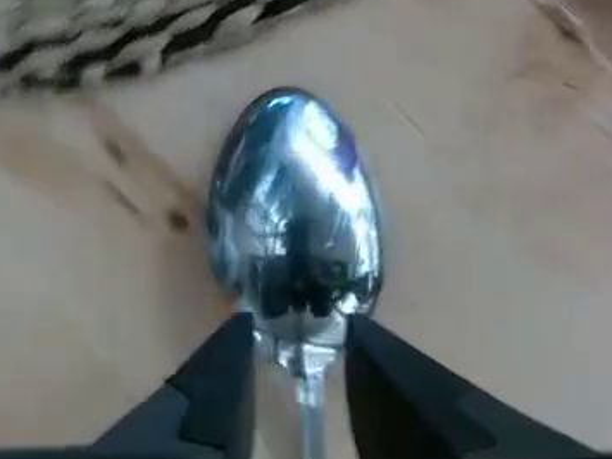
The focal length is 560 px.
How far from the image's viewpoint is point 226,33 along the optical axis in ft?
0.377

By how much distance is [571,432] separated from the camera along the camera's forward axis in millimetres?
141

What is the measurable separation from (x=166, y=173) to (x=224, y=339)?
0.157ft

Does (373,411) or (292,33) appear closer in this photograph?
(373,411)

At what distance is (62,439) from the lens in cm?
13.3

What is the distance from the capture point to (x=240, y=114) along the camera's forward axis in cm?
12.0

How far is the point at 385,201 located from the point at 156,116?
54mm

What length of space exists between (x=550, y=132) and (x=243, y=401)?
0.093 metres

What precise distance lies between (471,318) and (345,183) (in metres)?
0.047

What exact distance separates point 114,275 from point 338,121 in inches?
2.42

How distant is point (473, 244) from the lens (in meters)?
0.131

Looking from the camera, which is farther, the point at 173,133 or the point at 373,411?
the point at 173,133

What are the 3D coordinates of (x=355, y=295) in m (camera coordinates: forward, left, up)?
(0.113, -0.010, -0.013)

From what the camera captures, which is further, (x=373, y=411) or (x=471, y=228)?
(x=471, y=228)

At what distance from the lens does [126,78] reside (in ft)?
0.381

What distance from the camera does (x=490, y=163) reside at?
0.127 meters

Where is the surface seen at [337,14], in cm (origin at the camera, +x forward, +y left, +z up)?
(11.8, -0.6, 4.5)

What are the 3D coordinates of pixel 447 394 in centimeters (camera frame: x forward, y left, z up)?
(7.3, -1.8, -2.1)

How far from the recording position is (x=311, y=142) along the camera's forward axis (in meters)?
0.115

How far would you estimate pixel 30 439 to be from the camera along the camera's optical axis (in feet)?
0.433
